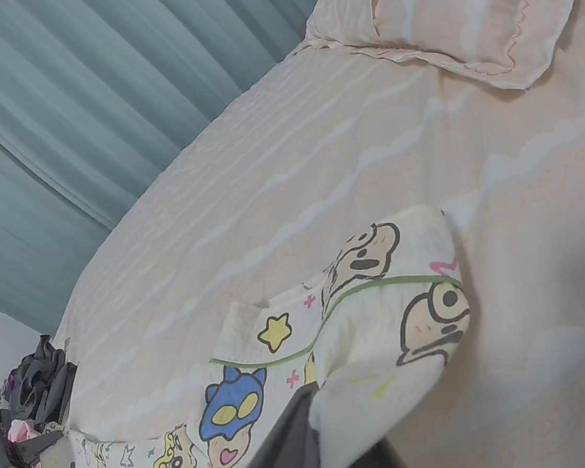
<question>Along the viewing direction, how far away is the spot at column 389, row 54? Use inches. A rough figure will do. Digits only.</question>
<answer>10</answer>
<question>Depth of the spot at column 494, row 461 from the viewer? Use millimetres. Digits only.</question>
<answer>53</answer>
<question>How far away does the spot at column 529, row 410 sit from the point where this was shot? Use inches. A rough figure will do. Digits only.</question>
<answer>2</answer>
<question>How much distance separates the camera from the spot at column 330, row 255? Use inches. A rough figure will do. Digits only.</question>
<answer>6</answer>
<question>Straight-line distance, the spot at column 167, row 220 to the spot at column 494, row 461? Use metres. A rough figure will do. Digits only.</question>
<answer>0.52</answer>
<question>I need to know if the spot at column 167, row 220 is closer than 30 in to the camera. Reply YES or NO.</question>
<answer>YES</answer>
